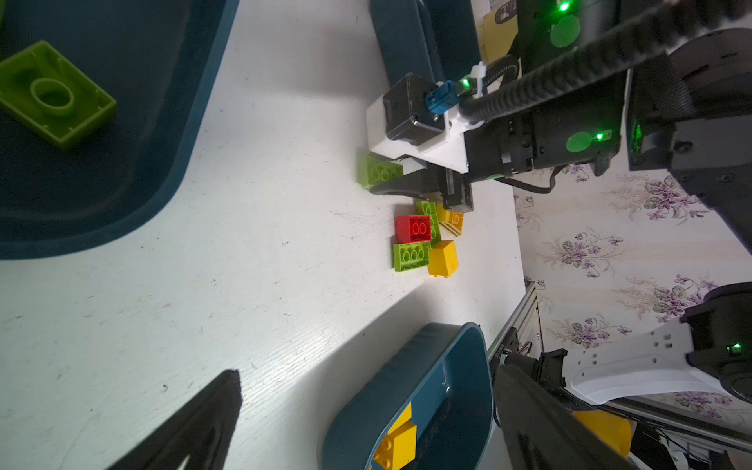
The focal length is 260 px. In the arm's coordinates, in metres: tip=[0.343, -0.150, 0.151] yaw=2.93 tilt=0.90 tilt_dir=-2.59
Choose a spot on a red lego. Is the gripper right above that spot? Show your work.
Red lego: pixel (413, 226)
Where the gripper would land: (237, 320)
Offset right in the picture ≈ 0.201 m
Offset up in the picture ≈ 0.085 m
Picture right, in the arm's axes = (cos(yaw), sin(yaw)) = (cos(2.93), sin(2.93)) = (-0.978, 0.210)
Picture up, in the arm's axes = (-sin(yaw), cos(yaw)) = (-0.210, -0.978)
Move = offset right * picture right + offset up * picture up = 0.201 * (-0.978, 0.210) + 0.085 * (-0.210, -0.978) = (-0.214, -0.041) m
New position = tip + move = (0.343, -0.150) + (-0.214, -0.041) = (0.129, -0.191) m
Distance to move = sqrt((-0.214)^2 + (-0.041)^2) = 0.218 m
Lined up (within 0.02 m)? 0.218 >= 0.02, so no
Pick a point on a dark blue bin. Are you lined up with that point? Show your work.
Dark blue bin: pixel (452, 410)
Where the gripper would land: (237, 320)
Offset right in the picture ≈ 0.302 m
Offset up in the picture ≈ -0.160 m
Picture right, in the arm's axes = (cos(yaw), sin(yaw)) = (cos(2.93), sin(2.93)) = (-0.978, 0.210)
Picture up, in the arm's axes = (-sin(yaw), cos(yaw)) = (-0.210, -0.978)
Move = offset right * picture right + offset up * picture up = 0.302 * (-0.978, 0.210) + (-0.160) * (-0.210, -0.978) = (-0.262, 0.220) m
New position = tip + move = (0.343, -0.150) + (-0.262, 0.220) = (0.081, 0.070) m
Distance to move = sqrt((-0.262)^2 + 0.220^2) = 0.342 m
Lined up (within 0.02 m)? 0.342 >= 0.02, so no
